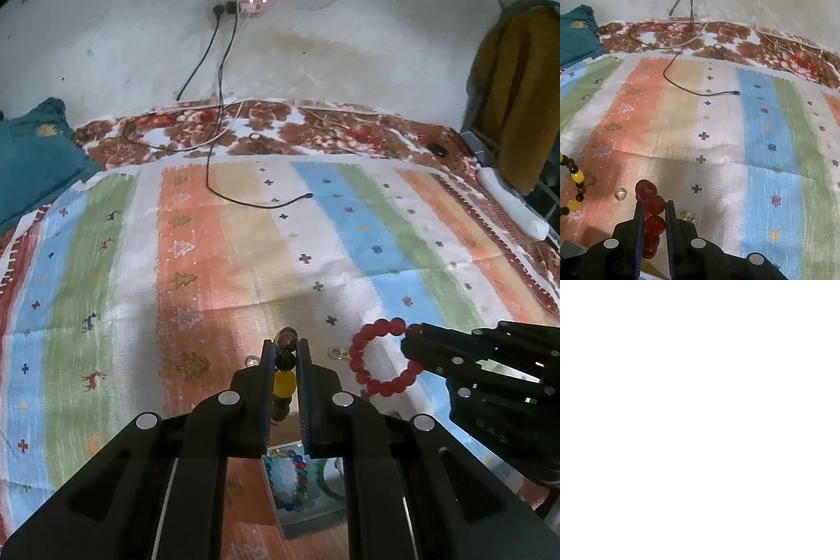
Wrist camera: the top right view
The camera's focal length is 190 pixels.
What's the straight distance from pixel (568, 57) over to pixel (674, 112), in inches? 21.9 inches
Going by depth from the camera, is pixel (754, 179) the nearer one relative to pixel (674, 112)? Answer yes or no. yes
How far is it from pixel (726, 251) over to pixel (606, 226), in inches? 7.1 inches
In this picture, how far from the camera is pixel (606, 226), in inches? 9.1 inches
Can you tell how far pixel (726, 251) is from the camera, in inches? 9.0 inches
